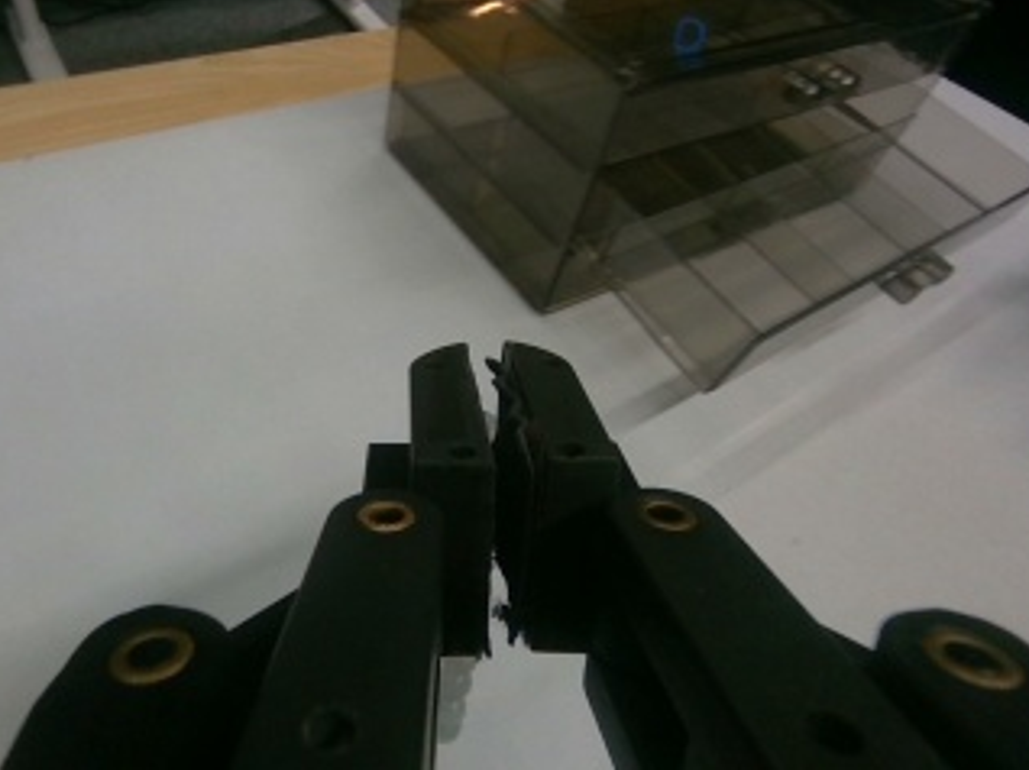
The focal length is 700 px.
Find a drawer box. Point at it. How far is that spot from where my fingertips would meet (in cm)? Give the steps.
Where the fingertips would meet: pixel (481, 422), depth ≈ 11.2 cm
Drawer box: pixel (639, 140), depth ≈ 24.4 cm
Forward = object depth - fingertip depth = 24.4 - 11.2 = 13.2 cm
Right of the fingertips ≈ 6.8 cm
Down from the fingertips ≈ -9.1 cm
Total distance = sqrt(forward^2 + right^2 + down^2) = sqrt(13.2^2 + 6.8^2 + (-9.1)^2) = 17.4 cm
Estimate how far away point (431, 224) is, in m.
0.322
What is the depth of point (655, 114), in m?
0.238
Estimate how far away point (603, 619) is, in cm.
7.9
